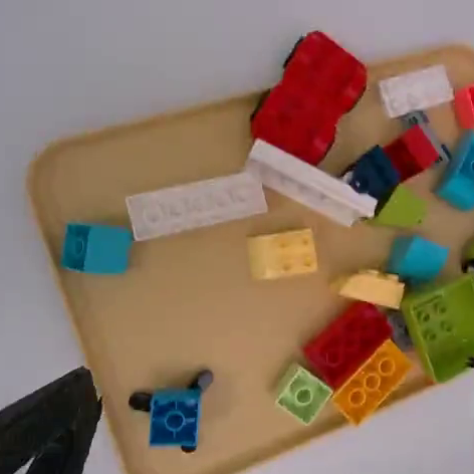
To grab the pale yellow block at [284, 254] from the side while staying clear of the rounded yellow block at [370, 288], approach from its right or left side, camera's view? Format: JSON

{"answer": "left"}

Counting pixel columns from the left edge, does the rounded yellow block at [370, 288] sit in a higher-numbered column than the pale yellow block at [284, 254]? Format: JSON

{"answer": "yes"}

